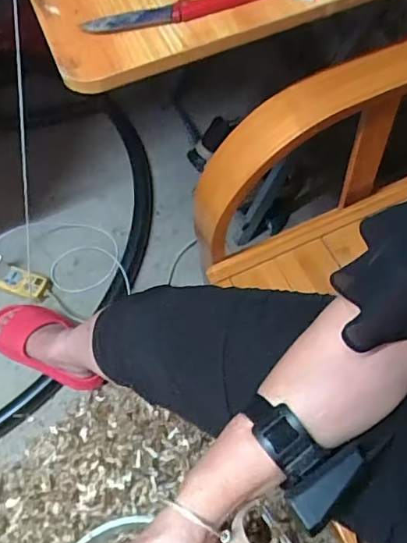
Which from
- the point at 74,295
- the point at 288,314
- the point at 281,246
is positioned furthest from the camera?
the point at 74,295

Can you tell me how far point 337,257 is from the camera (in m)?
0.70

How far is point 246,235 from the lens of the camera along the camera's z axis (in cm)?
107.5

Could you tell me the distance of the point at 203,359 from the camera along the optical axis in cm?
53.1

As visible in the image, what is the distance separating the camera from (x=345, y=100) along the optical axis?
530 mm

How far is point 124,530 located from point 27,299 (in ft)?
1.83

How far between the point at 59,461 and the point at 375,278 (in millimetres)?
740

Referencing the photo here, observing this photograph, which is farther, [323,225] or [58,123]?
[58,123]

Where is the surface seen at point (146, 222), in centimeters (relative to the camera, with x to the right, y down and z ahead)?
(-13.0, -11.3, 115.7)

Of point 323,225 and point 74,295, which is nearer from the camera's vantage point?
point 323,225

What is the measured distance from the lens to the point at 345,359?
42.6cm

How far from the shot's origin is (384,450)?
426 millimetres

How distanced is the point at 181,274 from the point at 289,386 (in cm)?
70.8

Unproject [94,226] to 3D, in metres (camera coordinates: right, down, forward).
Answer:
(-0.253, -0.106, 1.173)

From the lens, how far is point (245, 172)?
1.826 feet

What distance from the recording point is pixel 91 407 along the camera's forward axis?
97.0 cm

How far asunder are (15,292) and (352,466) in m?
0.85

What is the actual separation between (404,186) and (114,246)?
25.54 inches

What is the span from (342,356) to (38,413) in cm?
71.9

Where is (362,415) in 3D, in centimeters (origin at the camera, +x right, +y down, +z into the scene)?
(13.1, 11.7, 42.4)

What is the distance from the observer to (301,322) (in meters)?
0.53

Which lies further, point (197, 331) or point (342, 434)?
point (197, 331)

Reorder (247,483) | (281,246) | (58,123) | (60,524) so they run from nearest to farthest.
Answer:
(247,483), (281,246), (60,524), (58,123)
